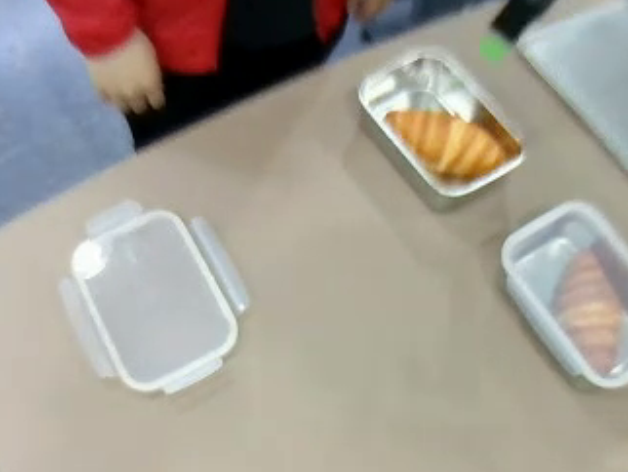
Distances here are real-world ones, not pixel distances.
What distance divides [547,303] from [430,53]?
0.328 m

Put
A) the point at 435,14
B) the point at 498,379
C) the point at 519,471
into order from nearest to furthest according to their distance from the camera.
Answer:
the point at 519,471 → the point at 498,379 → the point at 435,14

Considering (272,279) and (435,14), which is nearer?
(272,279)

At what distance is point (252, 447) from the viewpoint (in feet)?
2.167

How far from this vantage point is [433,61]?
0.834m

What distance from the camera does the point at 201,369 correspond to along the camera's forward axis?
0.687 meters

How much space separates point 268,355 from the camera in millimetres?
705

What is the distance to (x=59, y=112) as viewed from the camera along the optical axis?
6.449 ft

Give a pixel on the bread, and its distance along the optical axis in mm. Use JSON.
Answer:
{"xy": [451, 145], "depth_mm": 783}

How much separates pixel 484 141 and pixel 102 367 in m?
0.486

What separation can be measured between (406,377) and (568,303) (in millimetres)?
192

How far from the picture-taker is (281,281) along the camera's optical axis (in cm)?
74.4

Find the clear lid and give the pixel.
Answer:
(151, 299)

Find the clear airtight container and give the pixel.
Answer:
(531,272)

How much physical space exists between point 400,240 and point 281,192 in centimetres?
14.4

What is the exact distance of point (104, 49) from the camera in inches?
29.50

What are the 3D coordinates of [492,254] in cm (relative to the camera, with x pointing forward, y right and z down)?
(76.8, 19.7, 1.8)

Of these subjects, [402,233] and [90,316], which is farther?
[402,233]

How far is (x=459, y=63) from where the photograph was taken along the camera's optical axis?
900 mm

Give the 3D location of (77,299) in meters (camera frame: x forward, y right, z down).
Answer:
(0.725, -0.253, 0.062)
